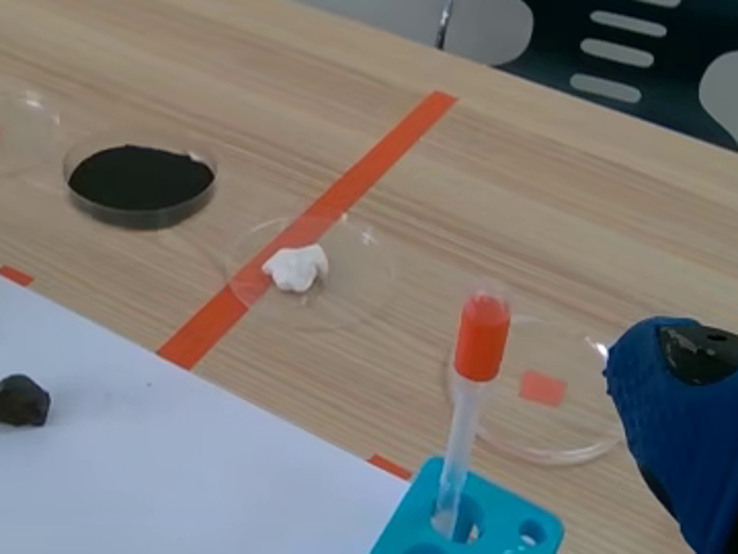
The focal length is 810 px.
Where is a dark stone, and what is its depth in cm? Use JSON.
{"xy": [15, 401], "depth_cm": 33.5}
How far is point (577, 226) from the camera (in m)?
0.496
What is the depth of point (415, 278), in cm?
44.3
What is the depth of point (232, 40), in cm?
61.2
